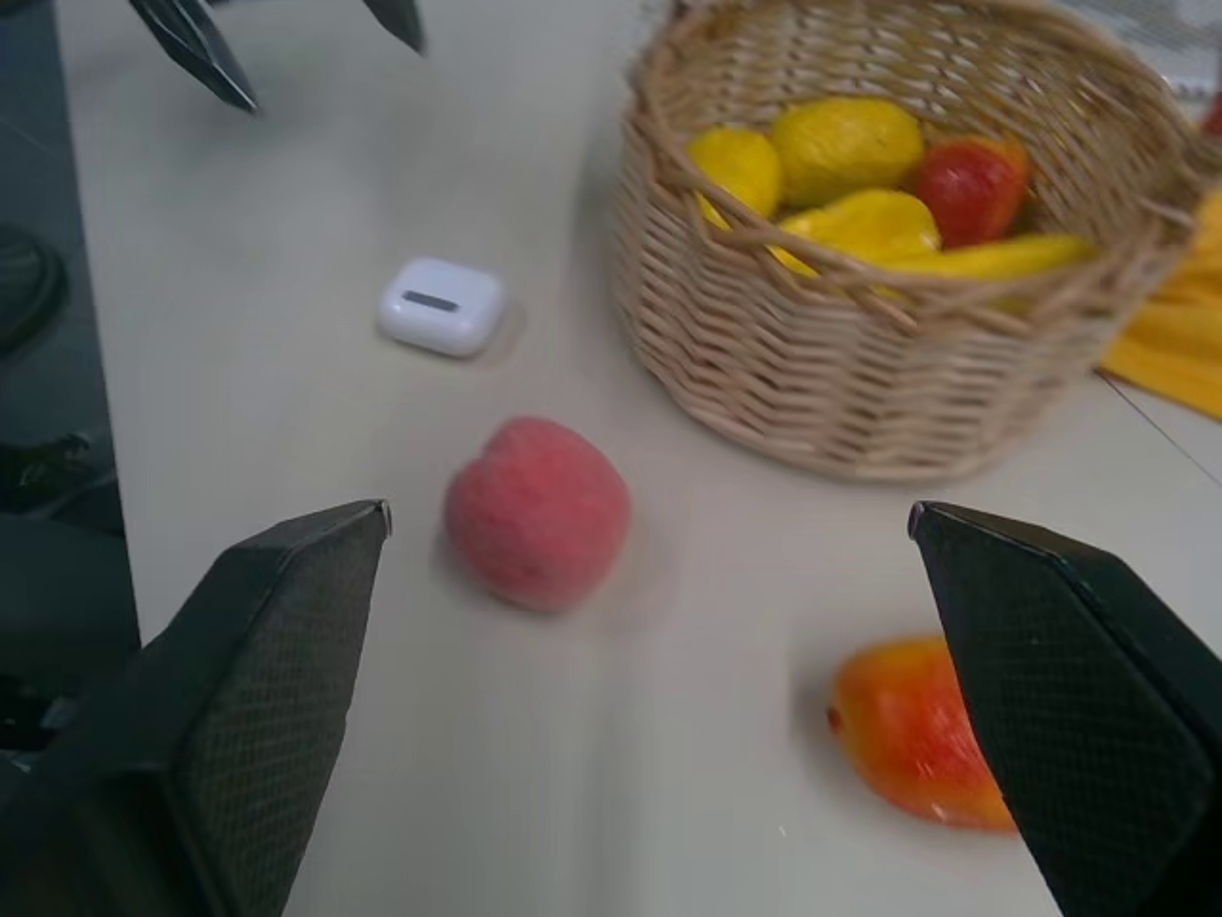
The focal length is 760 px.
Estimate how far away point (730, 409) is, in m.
0.288
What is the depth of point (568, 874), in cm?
21.4
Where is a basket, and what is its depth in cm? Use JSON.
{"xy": [860, 363], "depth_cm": 23.9}
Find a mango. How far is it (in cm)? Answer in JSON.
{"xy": [930, 734], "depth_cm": 19.0}
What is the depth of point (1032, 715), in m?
0.075
